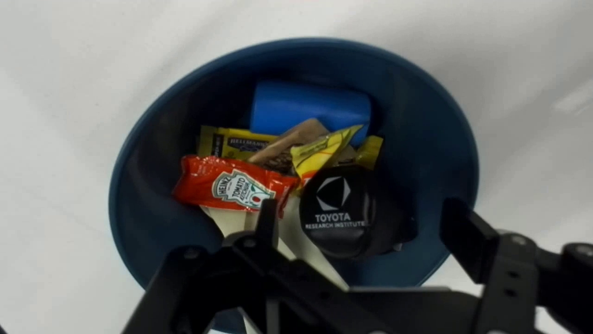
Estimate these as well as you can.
Input: Please determine how far apart the point at (284,173) and the black plush seen at (337,217) are. Answer in mm. Return JSON.
Output: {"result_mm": 37}
Input: Give an estimate of the distance between the point at (87,257) and the point at (286,213). Answer in mm. Return JSON.
Output: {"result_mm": 152}
Input: does the black plush seen at (337,217) sit further than 100 millimetres away from the lens
Return JSON.
Output: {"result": true}
Input: Find which of the point at (284,173) and the point at (87,257) lies farther from the camera. Return JSON.
Output: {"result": "point at (87,257)"}
Input: How far from the camera would you say the point at (394,215) is (mm)? Return JSON.
Output: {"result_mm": 187}
